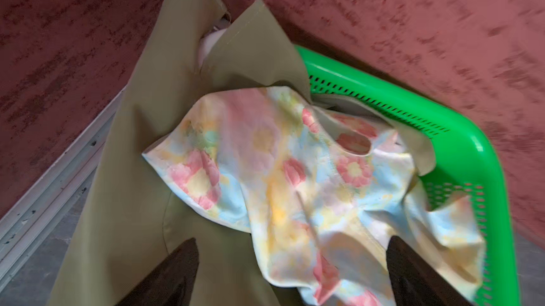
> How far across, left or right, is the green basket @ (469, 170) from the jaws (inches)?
Relative to the jaws, the side-to-side position of the green basket @ (469, 170) is 9.0 in to the right.
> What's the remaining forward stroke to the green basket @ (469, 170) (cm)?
Looking down the gripper's axis, the fingertips are behind the green basket @ (469, 170) by 15.7 cm.
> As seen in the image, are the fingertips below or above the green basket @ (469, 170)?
In the image, the fingertips are below the green basket @ (469, 170).
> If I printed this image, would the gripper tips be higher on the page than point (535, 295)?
Yes.
